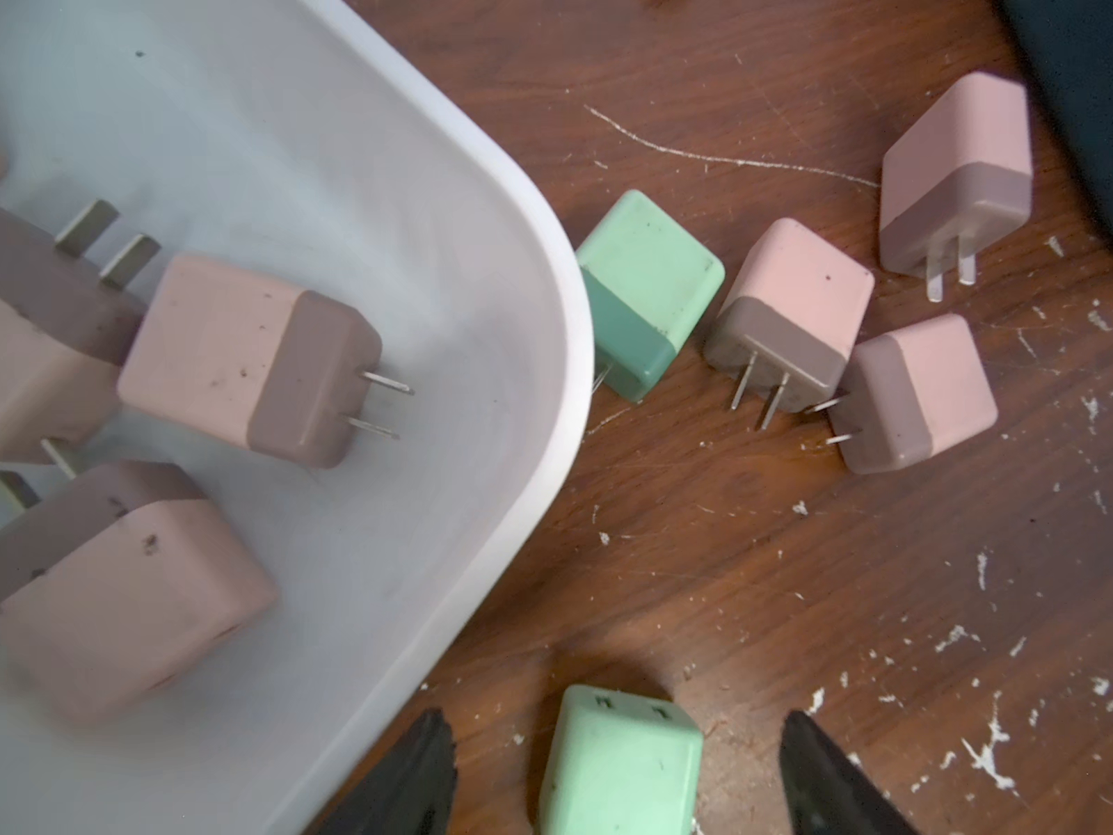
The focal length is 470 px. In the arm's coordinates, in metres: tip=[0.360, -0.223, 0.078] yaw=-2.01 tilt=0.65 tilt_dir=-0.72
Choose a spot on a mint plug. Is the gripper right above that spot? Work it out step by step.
Mint plug: pixel (620, 767)
Spot straight below the gripper: (572, 649)
Error right in the picture: about 0.010 m
Error up in the picture: about -0.023 m
Picture right, in the arm's axes = (cos(yaw), sin(yaw)) = (cos(-2.01), sin(-2.01)) = (-0.425, -0.905)
Picture up, in the arm's axes = (-sin(yaw), cos(yaw)) = (0.905, -0.425)
Move = error right * picture right + error up * picture up = 0.010 * (-0.425, -0.905) + (-0.023) * (0.905, -0.425) = (-0.025, 0.001) m
Goal = tip + move = (0.360, -0.223) + (-0.025, 0.001) = (0.335, -0.222) m
Distance to move = sqrt((-0.025)^2 + 0.001^2) = 0.025 m
Lined up (within 0.02 m)? 0.025 >= 0.02, so no
